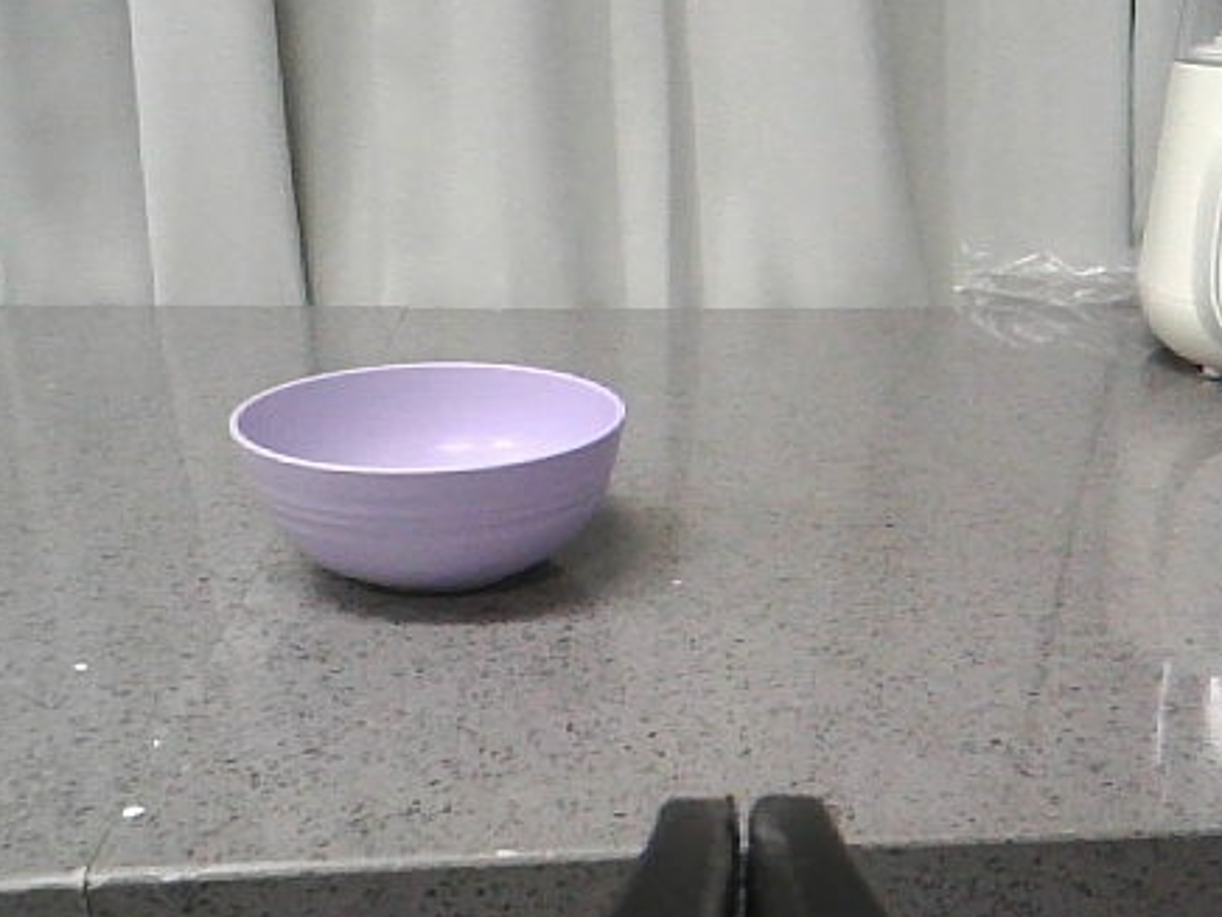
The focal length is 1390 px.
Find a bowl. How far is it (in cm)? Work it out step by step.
Position in the image: (427, 478)
Edges: (250, 476), (609, 476)
Size in pixels = 609 - 250 = 359 px
Physical size ~ 11.5 cm
Distance = focal length * physical size / size in pixels = 1390 * 11.5 / 359 = 44.5 cm
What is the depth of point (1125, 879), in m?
0.366
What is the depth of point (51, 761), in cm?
37.9
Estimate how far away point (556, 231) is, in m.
0.928
